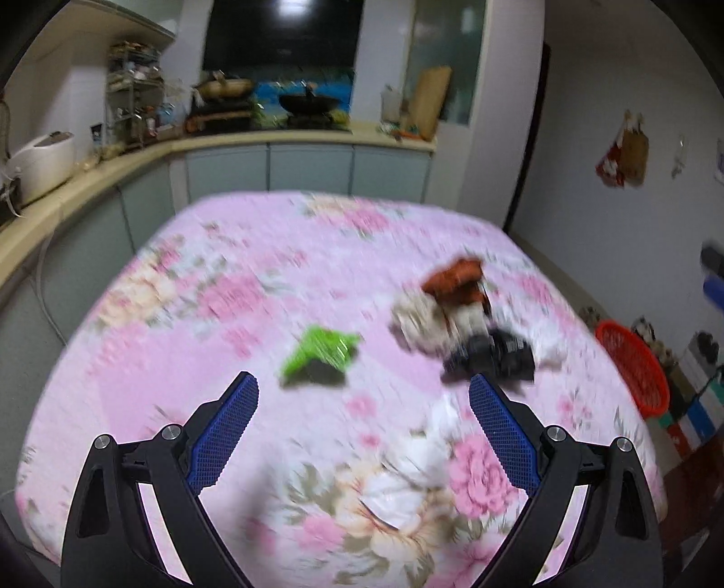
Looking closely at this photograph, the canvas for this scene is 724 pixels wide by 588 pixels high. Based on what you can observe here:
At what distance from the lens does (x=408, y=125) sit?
1.275 meters

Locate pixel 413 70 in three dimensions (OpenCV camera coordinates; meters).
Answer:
(0.306, -1.344, 1.197)

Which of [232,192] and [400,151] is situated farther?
[400,151]

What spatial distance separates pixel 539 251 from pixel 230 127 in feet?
8.165

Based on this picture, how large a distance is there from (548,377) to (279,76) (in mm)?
1766

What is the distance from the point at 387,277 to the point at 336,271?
0.062 m

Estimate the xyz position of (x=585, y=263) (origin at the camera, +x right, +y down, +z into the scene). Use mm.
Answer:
(1750, -287, 1649)

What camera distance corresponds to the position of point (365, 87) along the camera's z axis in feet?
4.370

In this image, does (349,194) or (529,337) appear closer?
(529,337)

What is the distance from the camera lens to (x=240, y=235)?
374mm

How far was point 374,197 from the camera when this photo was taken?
1.253 metres

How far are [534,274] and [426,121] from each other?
1.069 m

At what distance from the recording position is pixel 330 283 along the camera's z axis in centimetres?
31.6

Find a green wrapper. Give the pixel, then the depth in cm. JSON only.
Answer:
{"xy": [324, 353], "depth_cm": 20.1}

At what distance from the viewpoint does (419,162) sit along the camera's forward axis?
118.4 centimetres

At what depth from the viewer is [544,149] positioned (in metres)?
1.764

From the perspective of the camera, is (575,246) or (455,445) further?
(575,246)

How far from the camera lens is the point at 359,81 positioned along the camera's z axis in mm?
1296
